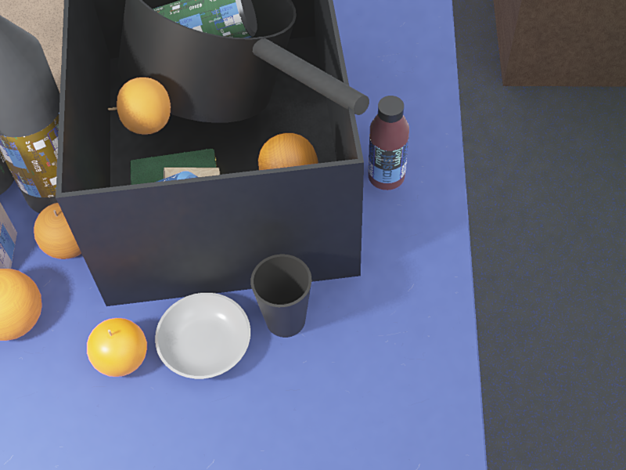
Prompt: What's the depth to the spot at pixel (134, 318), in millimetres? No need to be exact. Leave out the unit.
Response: 1043

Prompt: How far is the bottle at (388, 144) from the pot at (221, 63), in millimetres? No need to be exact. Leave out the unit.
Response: 215

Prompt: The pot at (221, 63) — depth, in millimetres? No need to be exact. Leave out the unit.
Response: 1012

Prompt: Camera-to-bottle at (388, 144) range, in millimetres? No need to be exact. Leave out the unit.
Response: 1055

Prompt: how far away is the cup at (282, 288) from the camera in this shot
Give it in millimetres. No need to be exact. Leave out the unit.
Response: 1022

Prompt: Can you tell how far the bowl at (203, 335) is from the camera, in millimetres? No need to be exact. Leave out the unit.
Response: 1024

